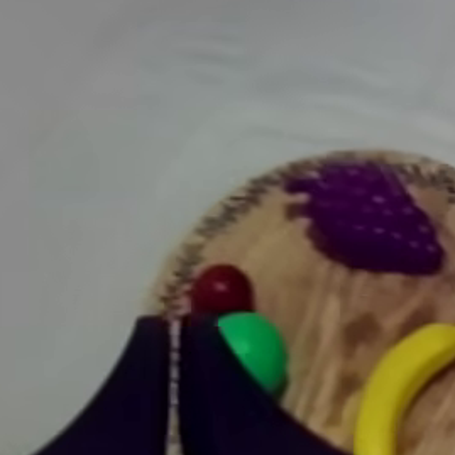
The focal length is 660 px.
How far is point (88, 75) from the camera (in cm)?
81.4
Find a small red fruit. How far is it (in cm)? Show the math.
Pixel: (220, 293)
Edge pixels: (190, 292), (251, 287)
Apparent span = sqrt((251 - 190)^2 + (292 - 287)^2) = 61 px
Physical span ≈ 4.9 cm
Depth = focal length * physical span / apparent span = 660 * 4.9 / 61 = 53.0 cm
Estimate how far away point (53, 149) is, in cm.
75.9
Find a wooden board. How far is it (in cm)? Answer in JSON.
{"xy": [344, 312], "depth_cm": 49.9}
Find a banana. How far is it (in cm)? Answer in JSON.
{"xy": [433, 344], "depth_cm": 42.3}
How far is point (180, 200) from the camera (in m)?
0.64
